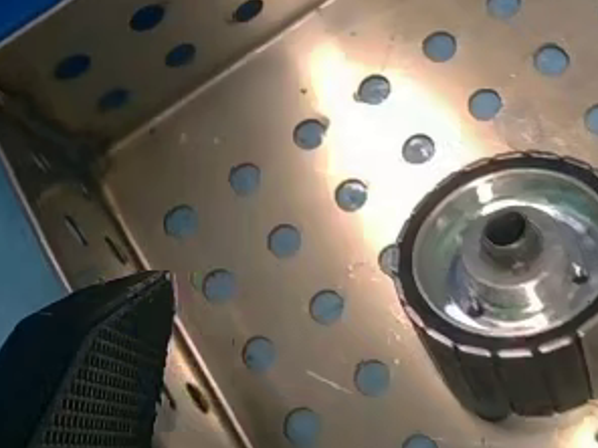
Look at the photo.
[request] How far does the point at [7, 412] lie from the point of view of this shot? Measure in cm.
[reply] Somewhere near 6.8 centimeters.
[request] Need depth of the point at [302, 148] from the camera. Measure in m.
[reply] Around 0.157 meters.
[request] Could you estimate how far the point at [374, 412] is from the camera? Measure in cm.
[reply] Estimated at 14.1 centimeters.
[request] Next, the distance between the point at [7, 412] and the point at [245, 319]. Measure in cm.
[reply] Around 8.3 centimeters, point to point.
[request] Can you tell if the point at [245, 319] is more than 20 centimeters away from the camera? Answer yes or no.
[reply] no
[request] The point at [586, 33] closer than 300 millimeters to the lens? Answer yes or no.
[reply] yes
